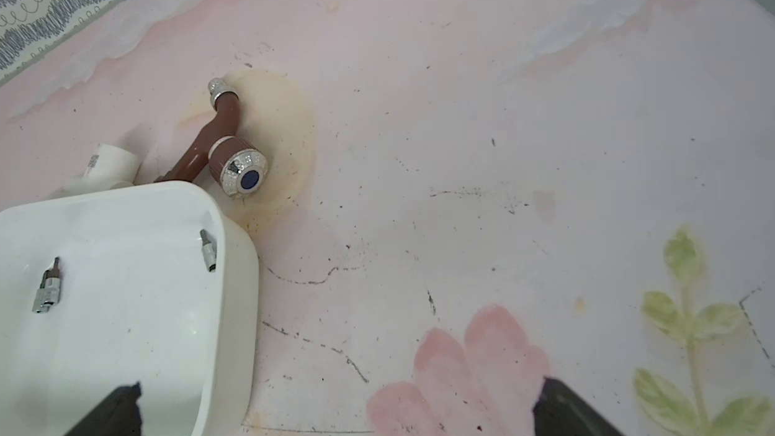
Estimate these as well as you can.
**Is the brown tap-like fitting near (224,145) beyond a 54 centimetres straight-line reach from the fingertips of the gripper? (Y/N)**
N

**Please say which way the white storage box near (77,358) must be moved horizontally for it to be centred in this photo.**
right

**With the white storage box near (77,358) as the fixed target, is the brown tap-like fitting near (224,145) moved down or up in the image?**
down

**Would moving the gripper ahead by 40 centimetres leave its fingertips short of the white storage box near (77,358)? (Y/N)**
N

